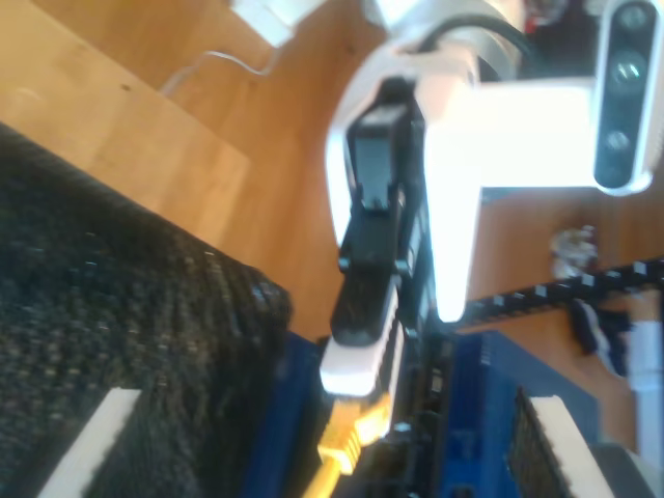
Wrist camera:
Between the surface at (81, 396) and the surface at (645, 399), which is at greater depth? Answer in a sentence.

It's the surface at (645, 399).

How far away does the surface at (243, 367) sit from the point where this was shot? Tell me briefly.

Around 0.66 m.

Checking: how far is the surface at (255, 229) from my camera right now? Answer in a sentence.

That's 1.92 m.

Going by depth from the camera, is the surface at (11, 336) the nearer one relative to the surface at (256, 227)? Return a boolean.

true

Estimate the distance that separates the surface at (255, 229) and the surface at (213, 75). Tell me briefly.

0.49 m

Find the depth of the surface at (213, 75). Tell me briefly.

Somewhere near 1.94 m.

